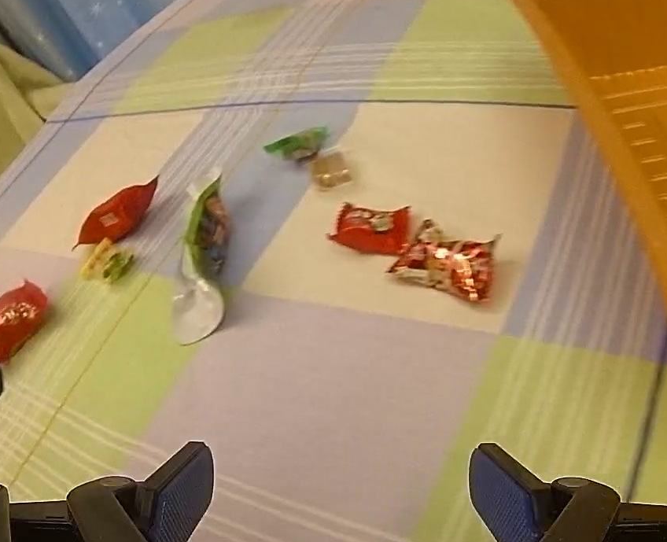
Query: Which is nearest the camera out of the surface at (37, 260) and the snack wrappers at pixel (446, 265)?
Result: Going with the snack wrappers at pixel (446, 265).
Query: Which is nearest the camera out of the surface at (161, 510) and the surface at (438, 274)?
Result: Going with the surface at (161, 510).
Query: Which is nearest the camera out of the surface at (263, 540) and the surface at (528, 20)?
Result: Going with the surface at (263, 540).
